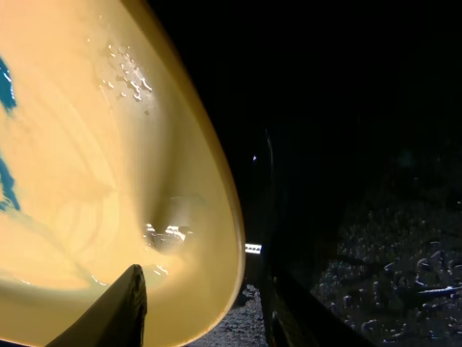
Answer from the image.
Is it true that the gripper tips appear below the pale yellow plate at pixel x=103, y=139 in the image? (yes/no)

yes

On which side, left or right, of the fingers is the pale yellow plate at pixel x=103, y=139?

left

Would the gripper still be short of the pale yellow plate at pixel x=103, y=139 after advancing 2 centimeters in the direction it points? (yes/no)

no

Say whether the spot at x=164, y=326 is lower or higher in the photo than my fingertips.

lower

